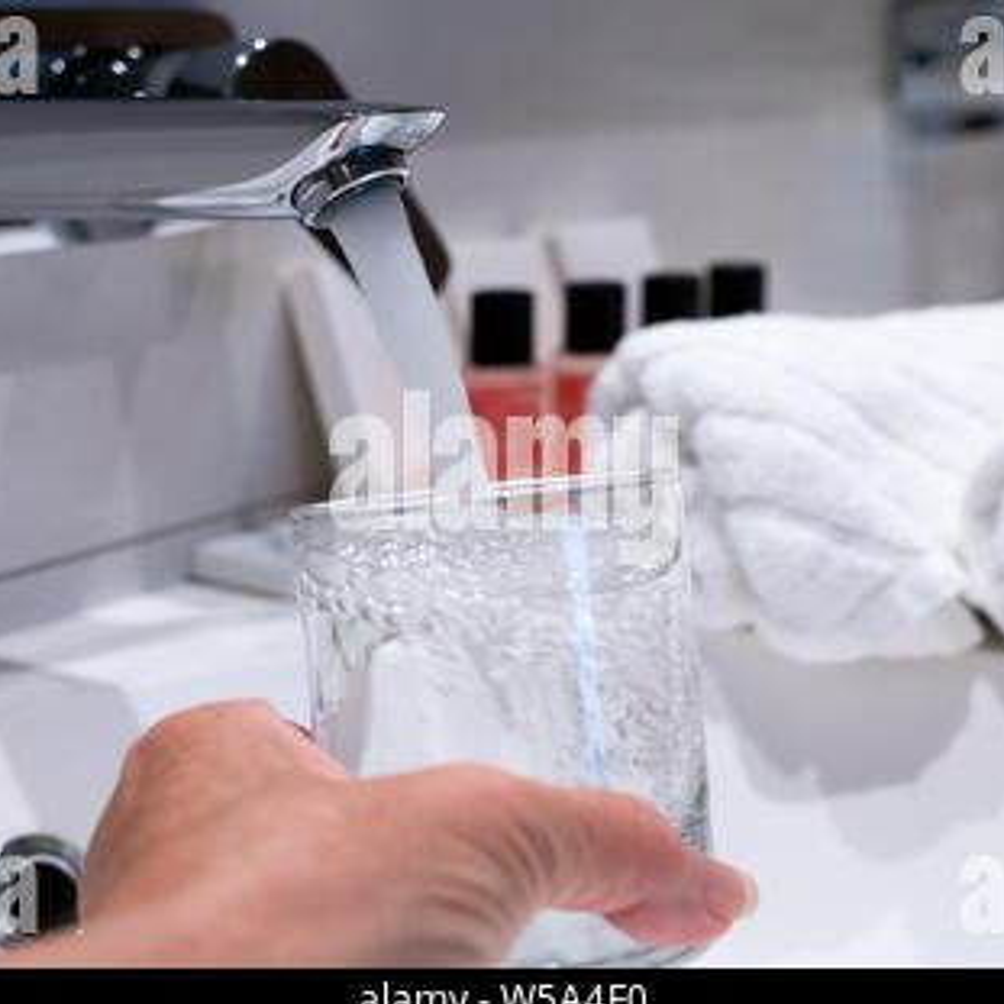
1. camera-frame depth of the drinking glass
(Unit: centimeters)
50.0 cm from the camera.
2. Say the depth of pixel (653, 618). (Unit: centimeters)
Its depth is about 51.7 cm.
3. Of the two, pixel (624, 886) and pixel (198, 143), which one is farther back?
Pixel (198, 143) is farther.
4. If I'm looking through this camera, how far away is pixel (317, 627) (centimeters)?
Roughly 51.9 cm from the viewpoint.
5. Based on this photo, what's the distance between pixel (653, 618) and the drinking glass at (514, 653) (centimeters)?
~3.2 cm
